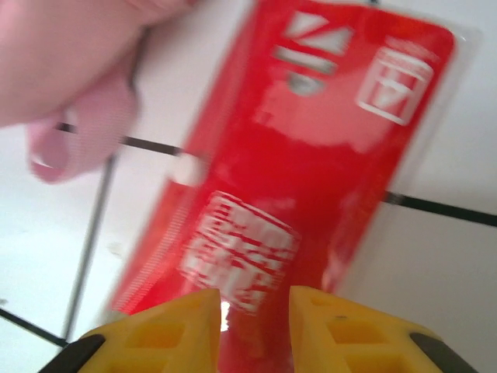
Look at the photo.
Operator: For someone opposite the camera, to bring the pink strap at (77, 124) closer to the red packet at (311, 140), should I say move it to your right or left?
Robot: Left.
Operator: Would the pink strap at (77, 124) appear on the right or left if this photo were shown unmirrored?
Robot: Left.
